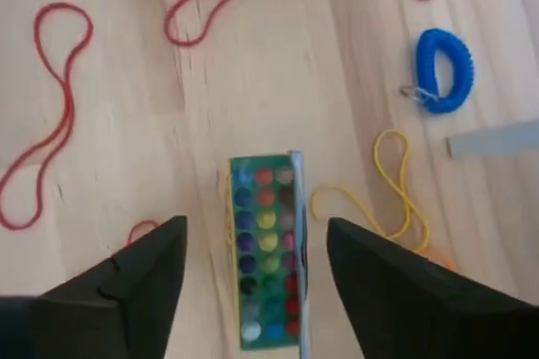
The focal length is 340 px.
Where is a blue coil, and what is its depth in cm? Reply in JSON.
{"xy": [439, 40], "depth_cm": 23.2}
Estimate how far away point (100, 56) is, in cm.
22.2
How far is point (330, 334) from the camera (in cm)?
22.2
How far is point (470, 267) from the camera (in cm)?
23.2
